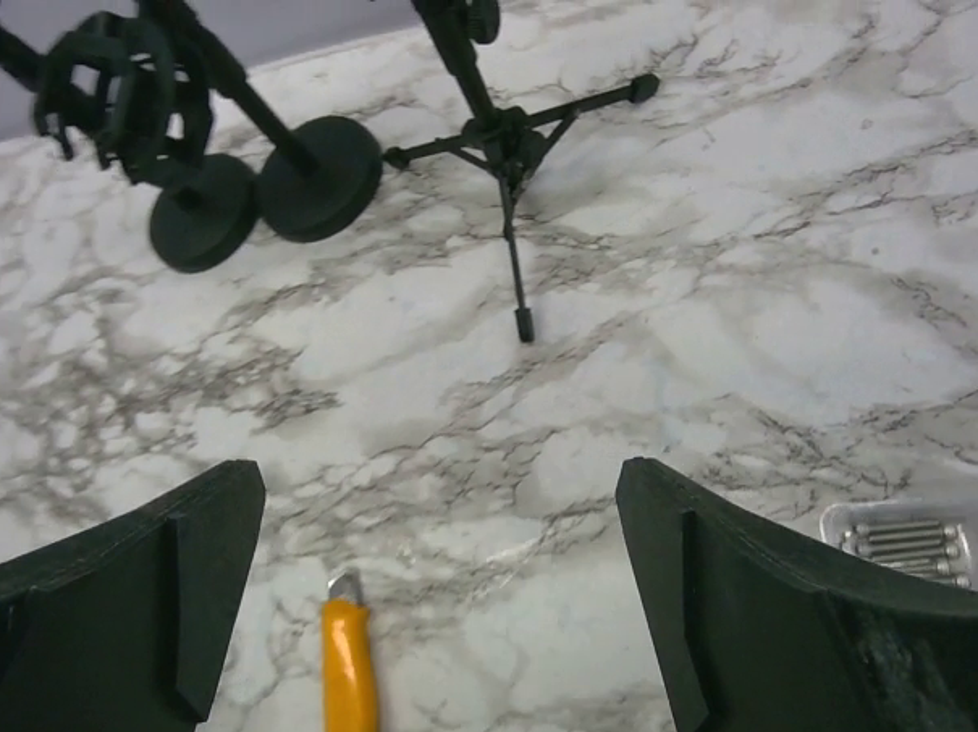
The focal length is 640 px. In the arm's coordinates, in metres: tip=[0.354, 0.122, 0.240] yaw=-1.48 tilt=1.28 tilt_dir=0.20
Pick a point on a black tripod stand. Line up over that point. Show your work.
Black tripod stand: pixel (501, 133)
Spot straight below the gripper: (597, 575)
Gap right in the picture ≈ -0.021 m
Gap up in the picture ≈ 0.246 m
Picture right, in the arm's axes = (cos(yaw), sin(yaw)) = (cos(-1.48), sin(-1.48)) = (0.091, -0.996)
Picture up, in the arm's axes = (-sin(yaw), cos(yaw)) = (0.996, 0.091)
Move = gap right × picture right + gap up × picture up = -0.021 × (0.091, -0.996) + 0.246 × (0.996, 0.091) = (0.243, 0.043) m
Target = tip + move = (0.354, 0.122) + (0.243, 0.043) = (0.597, 0.165) m
Length of the move = √(0.243² + 0.043²) = 0.247 m
Already lined up (within 0.02 m)? 0.247 ≥ 0.02, so no
